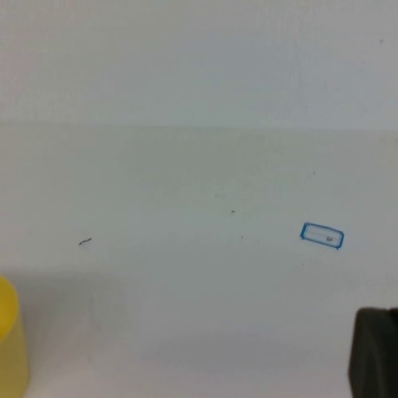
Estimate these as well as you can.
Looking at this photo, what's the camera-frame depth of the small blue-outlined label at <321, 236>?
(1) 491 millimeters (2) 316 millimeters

1

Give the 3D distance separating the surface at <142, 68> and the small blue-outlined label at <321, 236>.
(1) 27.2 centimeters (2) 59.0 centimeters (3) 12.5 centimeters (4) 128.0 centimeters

1

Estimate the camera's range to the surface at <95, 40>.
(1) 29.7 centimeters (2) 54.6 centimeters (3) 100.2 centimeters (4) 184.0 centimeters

2

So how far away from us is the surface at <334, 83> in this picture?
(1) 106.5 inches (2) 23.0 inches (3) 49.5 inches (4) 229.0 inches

2

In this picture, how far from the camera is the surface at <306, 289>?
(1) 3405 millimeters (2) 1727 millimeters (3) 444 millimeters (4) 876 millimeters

3

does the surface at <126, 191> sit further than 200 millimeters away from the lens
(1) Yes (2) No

1

